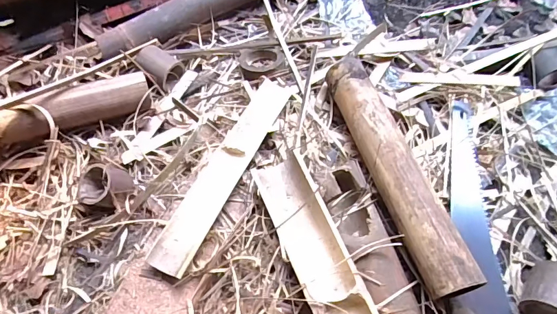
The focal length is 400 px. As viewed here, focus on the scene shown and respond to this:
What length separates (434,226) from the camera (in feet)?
1.849

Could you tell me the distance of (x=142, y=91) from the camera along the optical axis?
76.0 cm

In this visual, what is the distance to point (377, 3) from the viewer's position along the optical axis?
0.930 m

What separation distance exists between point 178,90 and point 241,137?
21.2cm

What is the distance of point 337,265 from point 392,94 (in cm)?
36.4

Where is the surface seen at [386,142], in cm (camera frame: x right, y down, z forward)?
(17.5, -2.4, 64.5)

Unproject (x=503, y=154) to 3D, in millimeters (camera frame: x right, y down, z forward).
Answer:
(393, -4, 695)

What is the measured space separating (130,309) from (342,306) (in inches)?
12.17

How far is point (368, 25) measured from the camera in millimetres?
822

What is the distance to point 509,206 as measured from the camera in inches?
26.73

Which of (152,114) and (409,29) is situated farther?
(409,29)

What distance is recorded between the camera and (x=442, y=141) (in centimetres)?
71.6

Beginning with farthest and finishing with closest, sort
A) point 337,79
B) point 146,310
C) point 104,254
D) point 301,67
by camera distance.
point 301,67
point 337,79
point 104,254
point 146,310

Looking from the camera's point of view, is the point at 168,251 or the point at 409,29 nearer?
the point at 168,251

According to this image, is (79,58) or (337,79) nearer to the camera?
(337,79)

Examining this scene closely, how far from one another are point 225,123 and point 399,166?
33.8cm

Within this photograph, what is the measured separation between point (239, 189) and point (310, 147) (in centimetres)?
15.7

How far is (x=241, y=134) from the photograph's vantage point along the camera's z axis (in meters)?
0.693

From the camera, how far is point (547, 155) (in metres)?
0.736

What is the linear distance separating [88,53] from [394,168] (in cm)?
72.3

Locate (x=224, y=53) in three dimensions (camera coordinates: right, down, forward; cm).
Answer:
(-11.6, -22.2, 85.3)

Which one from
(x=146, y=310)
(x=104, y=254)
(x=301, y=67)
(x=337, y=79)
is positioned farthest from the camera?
(x=301, y=67)

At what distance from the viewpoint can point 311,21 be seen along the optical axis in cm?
88.8
